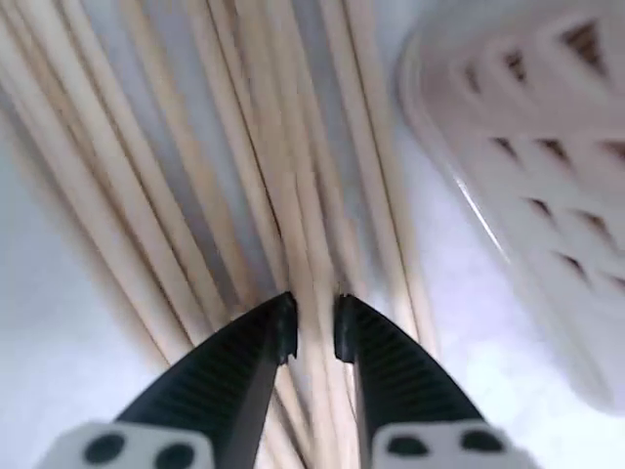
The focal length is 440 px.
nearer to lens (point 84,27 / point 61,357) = point 84,27
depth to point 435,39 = 119 millimeters
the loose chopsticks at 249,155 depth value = 118 millimeters
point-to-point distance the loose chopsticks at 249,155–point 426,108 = 53 millimeters
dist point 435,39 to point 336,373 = 100 millimeters
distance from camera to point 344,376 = 138 millimeters
